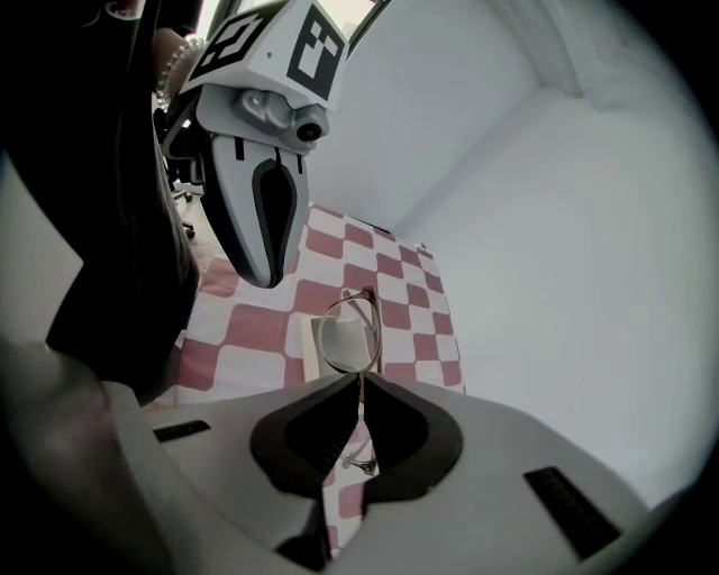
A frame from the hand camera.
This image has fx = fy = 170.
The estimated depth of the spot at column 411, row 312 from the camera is 40.9 cm.
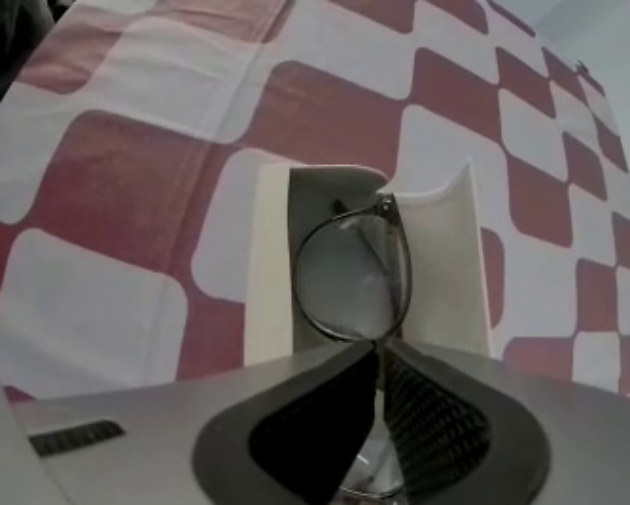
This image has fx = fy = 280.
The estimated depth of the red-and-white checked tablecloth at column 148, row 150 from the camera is 13.1 cm.
